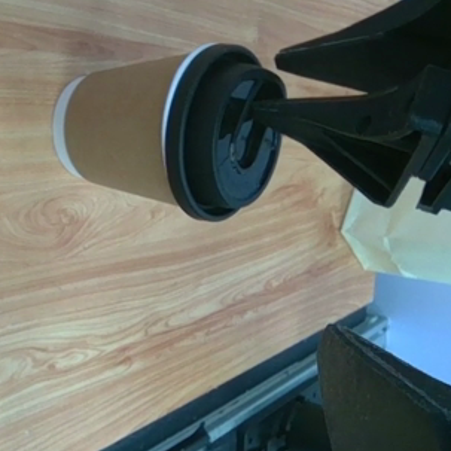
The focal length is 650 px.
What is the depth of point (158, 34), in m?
0.428
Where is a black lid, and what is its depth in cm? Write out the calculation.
Location: (221, 146)
Edges: (215, 221), (232, 45)
Apparent size = √((232 − 215)² + (221 − 45)²) = 177 px
Real size ≈ 8.7 cm
Depth = focal length × real size / apparent size = 650 × 8.7 / 177 = 31.9 cm
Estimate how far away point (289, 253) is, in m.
0.634
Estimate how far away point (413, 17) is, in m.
0.254
